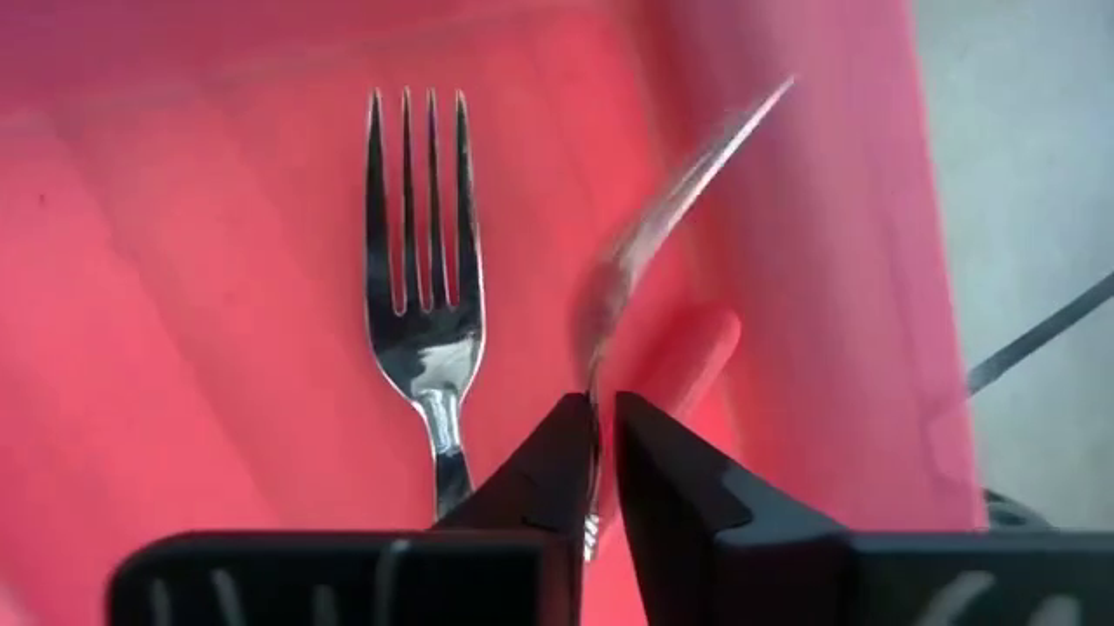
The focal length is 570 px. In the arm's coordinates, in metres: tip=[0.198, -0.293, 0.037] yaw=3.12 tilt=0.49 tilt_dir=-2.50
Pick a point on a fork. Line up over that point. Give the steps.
Fork: at (427, 338)
Spot straight below the gripper: (539, 380)
Gap right in the image ≈ -0.028 m
Gap up in the image ≈ 0.012 m
Image right, in the arm's axes = (cos(yaw), sin(yaw)) = (cos(3.12), sin(3.12)) = (-1.000, 0.022)
Image up, in the arm's axes = (-sin(yaw), cos(yaw)) = (-0.022, -1.000)
Move = gap right * image right + gap up * image up = -0.028 * (-1.000, 0.022) + 0.012 * (-0.022, -1.000) = (0.028, -0.013) m
New position = tip + move = (0.198, -0.293) + (0.028, -0.013) = (0.226, -0.306) m
Length of the move = sqrt(0.028^2 + (-0.013)^2) = 0.031 m
Lined up already (within 0.02 m)? 0.031 >= 0.02, so no
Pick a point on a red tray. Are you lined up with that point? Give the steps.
Red tray: at (202, 411)
Spot straight below the gripper: (539, 380)
Gap right in the image ≈ -0.075 m
Gap up in the image ≈ -0.003 m
Image right, in the arm's axes = (cos(yaw), sin(yaw)) = (cos(3.12), sin(3.12)) = (-1.000, 0.022)
Image up, in the arm's axes = (-sin(yaw), cos(yaw)) = (-0.022, -1.000)
Move = gap right * image right + gap up * image up = -0.075 * (-1.000, 0.022) + (-0.003) * (-0.022, -1.000) = (0.075, 0.001) m
New position = tip + move = (0.198, -0.293) + (0.075, 0.001) = (0.273, -0.292) m
Length of the move = sqrt(0.075^2 + 0.001^2) = 0.075 m
Lined up (within 0.02 m)? 0.075 >= 0.02, so no
